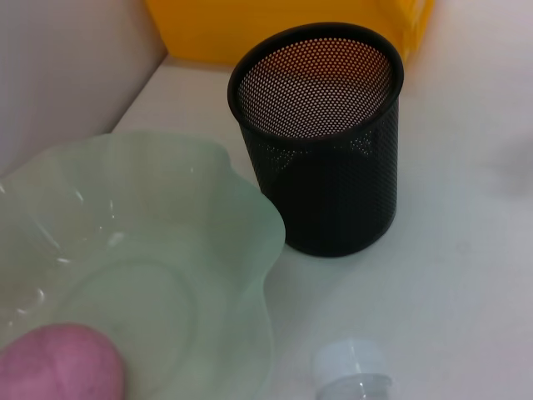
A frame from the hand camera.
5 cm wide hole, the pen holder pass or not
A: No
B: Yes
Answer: A
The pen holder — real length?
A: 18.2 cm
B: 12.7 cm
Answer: B
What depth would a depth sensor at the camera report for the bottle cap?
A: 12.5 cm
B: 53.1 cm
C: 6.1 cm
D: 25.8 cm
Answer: D
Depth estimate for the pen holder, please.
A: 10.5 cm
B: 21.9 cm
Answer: B
